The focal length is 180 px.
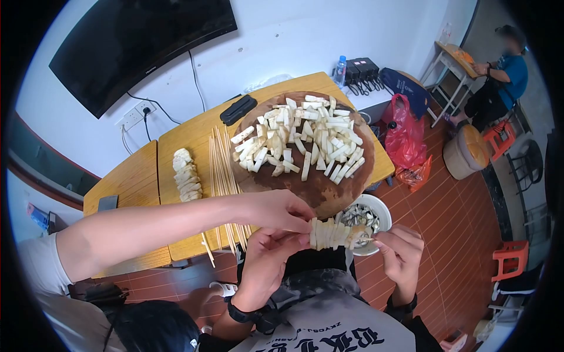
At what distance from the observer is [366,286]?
0.857 meters

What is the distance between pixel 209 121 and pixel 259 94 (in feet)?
0.546

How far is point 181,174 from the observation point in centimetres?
38.8

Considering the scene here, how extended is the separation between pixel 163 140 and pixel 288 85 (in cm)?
43.5

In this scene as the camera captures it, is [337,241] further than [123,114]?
No

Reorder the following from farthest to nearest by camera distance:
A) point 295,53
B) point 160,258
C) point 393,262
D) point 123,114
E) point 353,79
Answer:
point 353,79
point 295,53
point 123,114
point 160,258
point 393,262

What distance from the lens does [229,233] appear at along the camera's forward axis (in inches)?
14.28

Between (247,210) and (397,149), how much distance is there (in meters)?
1.066

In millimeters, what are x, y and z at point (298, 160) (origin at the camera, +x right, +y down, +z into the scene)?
(29, -28, 368)

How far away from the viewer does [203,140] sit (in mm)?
458

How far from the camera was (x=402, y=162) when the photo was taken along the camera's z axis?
1.036 meters

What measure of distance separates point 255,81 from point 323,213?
772 millimetres

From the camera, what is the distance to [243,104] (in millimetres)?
464

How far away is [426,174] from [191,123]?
1.455 m

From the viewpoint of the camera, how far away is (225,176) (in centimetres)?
41.7

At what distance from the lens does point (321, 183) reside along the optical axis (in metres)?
0.345

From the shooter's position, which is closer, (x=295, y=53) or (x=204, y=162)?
(x=204, y=162)

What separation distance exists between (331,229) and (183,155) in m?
0.387

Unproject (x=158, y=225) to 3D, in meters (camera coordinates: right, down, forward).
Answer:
(-0.155, 0.063, 0.178)

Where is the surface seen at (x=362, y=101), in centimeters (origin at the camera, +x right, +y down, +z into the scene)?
(47.2, -44.3, 95.3)

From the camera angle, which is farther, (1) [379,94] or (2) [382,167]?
(1) [379,94]

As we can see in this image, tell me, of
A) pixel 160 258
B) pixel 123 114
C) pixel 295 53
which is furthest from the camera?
pixel 295 53

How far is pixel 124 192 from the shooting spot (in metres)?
0.426
